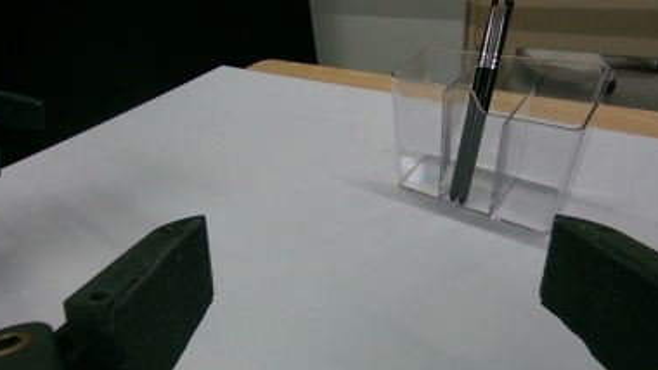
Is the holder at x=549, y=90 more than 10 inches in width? No
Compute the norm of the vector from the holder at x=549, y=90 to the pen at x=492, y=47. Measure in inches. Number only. 2.0
